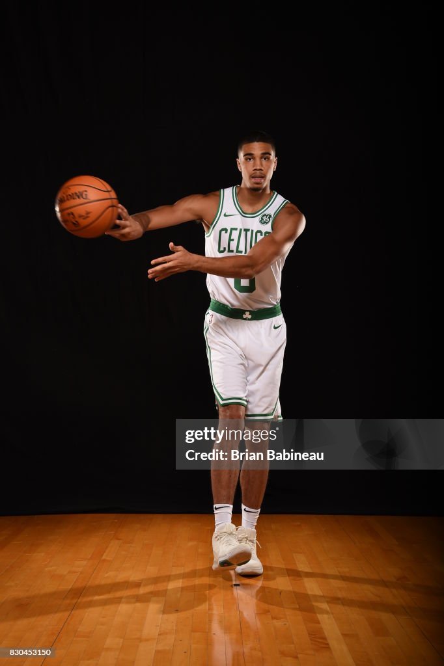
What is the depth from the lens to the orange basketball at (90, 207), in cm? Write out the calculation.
Opposite edges: (54, 206), (118, 206)
Actual span across the view ≈ 24.0 cm
Span in pixels = 118 - 54 = 64 px
Focal length ≈ 780 px
Distance = focal length × actual span / span in pixels = 780 × 24.0 / 64 = 292.5 cm
